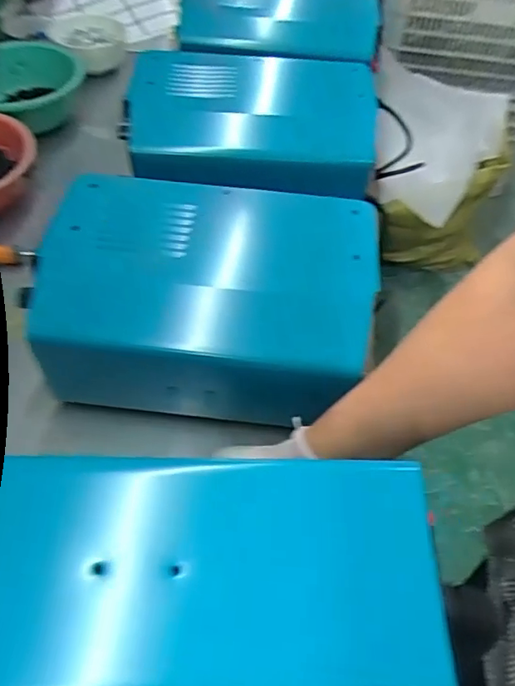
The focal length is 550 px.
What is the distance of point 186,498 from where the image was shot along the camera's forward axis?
0.268 metres

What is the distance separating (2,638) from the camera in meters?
0.232

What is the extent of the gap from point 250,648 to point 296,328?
0.272 meters

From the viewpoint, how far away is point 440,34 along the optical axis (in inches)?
71.51

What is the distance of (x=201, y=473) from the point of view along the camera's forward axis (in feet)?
0.904

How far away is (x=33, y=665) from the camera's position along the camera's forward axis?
22.9 centimetres

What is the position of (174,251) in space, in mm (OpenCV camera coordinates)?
(-75, -84, 499)

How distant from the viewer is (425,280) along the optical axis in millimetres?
1826

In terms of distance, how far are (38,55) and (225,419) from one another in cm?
70.5

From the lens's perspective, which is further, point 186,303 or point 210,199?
point 210,199

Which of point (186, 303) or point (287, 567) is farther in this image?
point (186, 303)

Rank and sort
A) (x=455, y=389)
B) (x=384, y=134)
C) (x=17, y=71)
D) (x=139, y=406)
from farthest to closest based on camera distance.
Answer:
(x=384, y=134) > (x=17, y=71) > (x=139, y=406) > (x=455, y=389)

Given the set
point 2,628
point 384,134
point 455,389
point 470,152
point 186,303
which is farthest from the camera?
point 470,152

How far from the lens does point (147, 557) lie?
0.821ft

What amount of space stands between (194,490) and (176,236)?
298mm

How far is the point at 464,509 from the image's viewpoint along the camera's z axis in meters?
1.345

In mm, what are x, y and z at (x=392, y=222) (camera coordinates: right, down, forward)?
(386, -343, 1566)

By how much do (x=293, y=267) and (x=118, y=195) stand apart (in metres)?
0.187

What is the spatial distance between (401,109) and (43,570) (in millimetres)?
1649

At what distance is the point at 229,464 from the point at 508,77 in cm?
205.6

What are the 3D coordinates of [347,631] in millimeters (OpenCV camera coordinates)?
(41, 130, 246)

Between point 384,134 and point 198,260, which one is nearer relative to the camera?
point 198,260

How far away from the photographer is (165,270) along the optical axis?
1.588 feet
